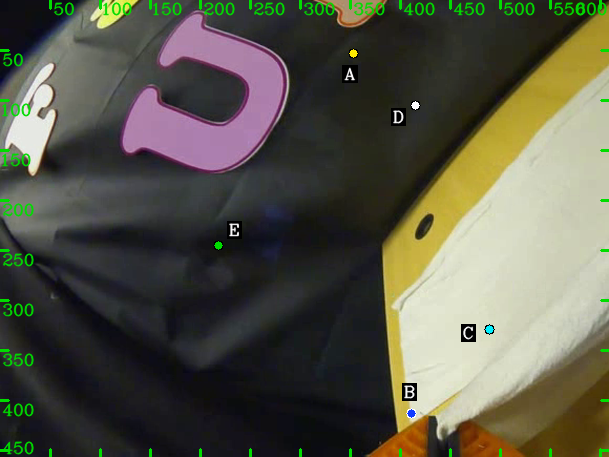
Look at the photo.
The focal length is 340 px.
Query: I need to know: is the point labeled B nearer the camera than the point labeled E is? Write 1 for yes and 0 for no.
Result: 1
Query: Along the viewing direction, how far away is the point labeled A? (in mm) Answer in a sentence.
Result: The photo places the point labeled A at a depth of 503 mm.
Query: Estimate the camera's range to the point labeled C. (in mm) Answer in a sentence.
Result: The point labeled C is at a depth of 255 mm.
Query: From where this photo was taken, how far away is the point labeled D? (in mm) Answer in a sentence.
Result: Seen from the camera, the point labeled D lies at a depth of 543 mm.
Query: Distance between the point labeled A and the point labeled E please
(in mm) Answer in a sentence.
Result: Taking depth into account, the point labeled A and the point labeled E are 451 mm apart.
